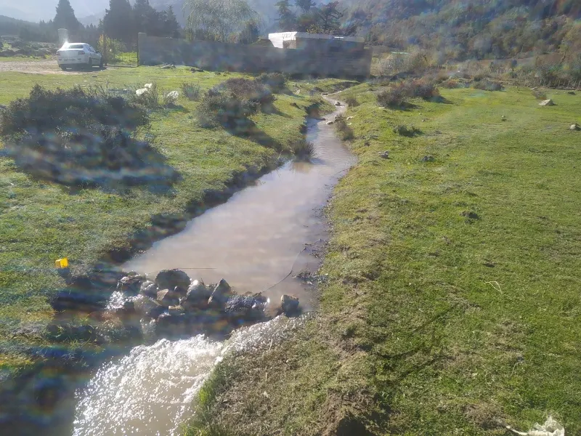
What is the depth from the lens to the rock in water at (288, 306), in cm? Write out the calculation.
Edge pixels: (287, 294), (287, 316)
Physical span across the line of sight ~ 30.5 cm
Span in the image = 316 - 294 = 22 px
Focal length ~ 380 px
Depth = focal length * physical span / span in the image = 380 * 30.5 / 22 = 526.8 cm
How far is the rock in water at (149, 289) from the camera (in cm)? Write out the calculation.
Edge pixels: (140, 286), (157, 290)
Physical span across the line of sight ~ 25.5 cm
Span in the image = sqrt((157 - 140)**2 + (290 - 286)**2) = 17 px
Depth = focal length * physical span / span in the image = 380 * 25.5 / 17 = 570.0 cm
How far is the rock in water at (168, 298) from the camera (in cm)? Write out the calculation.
Edge pixels: (155, 298), (178, 298)
Physical span across the line of sight ~ 31.8 cm
Span in the image = 178 - 155 = 23 px
Depth = focal length * physical span / span in the image = 380 * 31.8 / 23 = 525.4 cm
